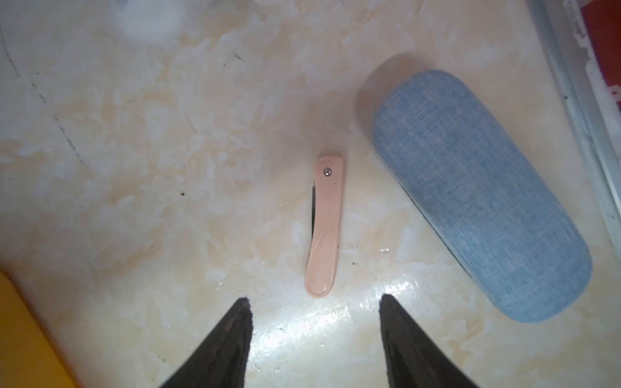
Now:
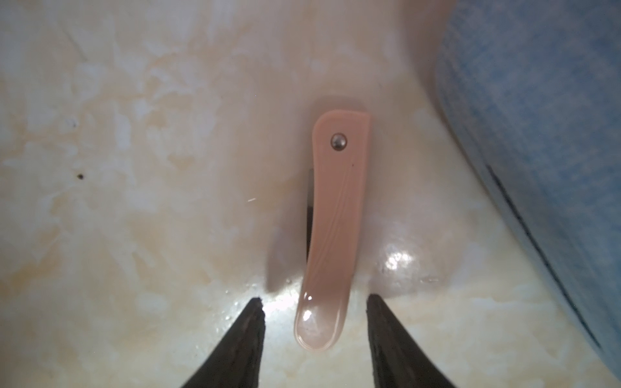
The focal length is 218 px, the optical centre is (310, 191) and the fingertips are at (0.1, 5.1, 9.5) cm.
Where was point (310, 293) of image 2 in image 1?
[314, 259]
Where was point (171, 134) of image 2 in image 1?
[237, 169]
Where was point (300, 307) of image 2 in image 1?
[308, 270]
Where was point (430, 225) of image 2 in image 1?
[381, 217]
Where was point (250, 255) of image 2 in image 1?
[278, 238]
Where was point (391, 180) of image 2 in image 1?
[357, 192]
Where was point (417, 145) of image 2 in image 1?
[370, 172]
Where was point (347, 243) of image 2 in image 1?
[334, 227]
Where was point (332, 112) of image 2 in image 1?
[323, 157]
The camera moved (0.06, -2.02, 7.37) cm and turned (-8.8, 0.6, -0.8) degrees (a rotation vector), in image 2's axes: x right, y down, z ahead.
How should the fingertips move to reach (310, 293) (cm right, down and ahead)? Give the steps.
In image 1: (314, 259)
Lens distortion: small
With the camera's turn undone = (314, 259) rotated by (8.8, -0.6, 0.8) degrees = (311, 224)
Parallax in y = 224 - 293 = -69 px
Pixels from centre = 224 - 191 = 33 px
Depth = (focal length · move down - pixels from centre · move ahead) / parallax = (218 · (-2.02) - 33 · 7.37) / (-69) = (-440.36 - 243.21) / (-69) = -683.57 / (-69) = 9.9 cm
Right of the camera ≈ 0.0 cm
Down from the camera ≈ 4.3 cm
Offset = (right, down, depth) - fingertips = (0.0, 4.3, 9.9) - (0.1, 5.1, 9.5) = (-0.1, -0.8, 0.4) cm
Between the fingers? maybe
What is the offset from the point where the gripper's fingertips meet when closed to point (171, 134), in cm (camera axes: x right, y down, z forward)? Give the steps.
In image 1: (237, 169)
Lens distortion: small
With the camera's turn undone = (237, 169) rotated by (8.8, -0.6, 0.8) degrees = (233, 133)
Parallax in x = 233 - 171 = 62 px
Pixels from centre = 233 - 310 = -77 px
Depth = (focal length · move right - pixels from centre · move ahead) / parallax = (218 · 0.06 - (-77) · 7.37) / 62 = (13.08 - (-567.49)) / 62 = 580.57 / 62 = 9.4 cm
Right of the camera ≈ -6.0 cm
Down from the camera ≈ -2.3 cm
Offset = (right, down, depth) - fingertips = (-6.0, -2.3, 9.4) - (0.1, 5.1, 9.5) = (-6.1, -7.4, -0.1) cm
Between the fingers? no
